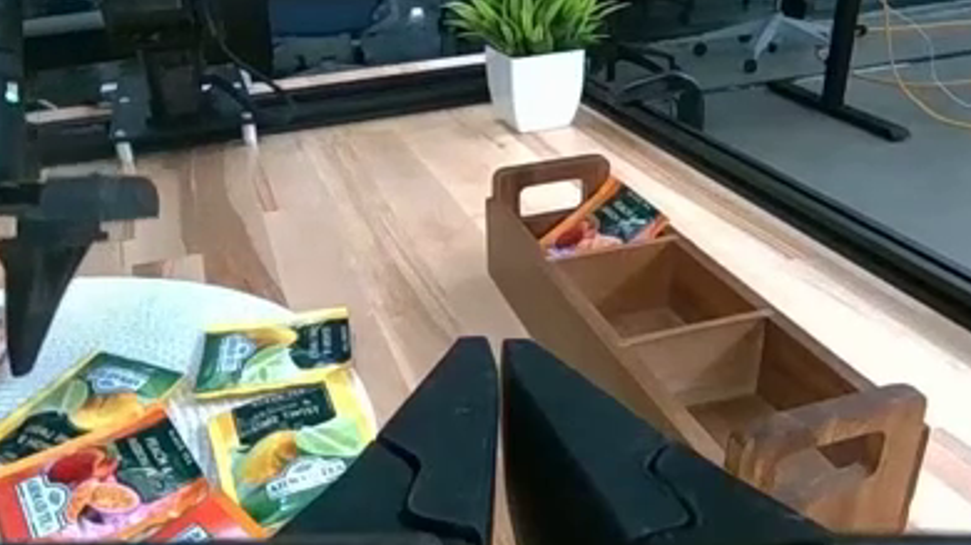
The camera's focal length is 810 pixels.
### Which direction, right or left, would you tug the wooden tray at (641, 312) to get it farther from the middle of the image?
right

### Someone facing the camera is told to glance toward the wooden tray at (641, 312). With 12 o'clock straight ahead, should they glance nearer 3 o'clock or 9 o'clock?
9 o'clock

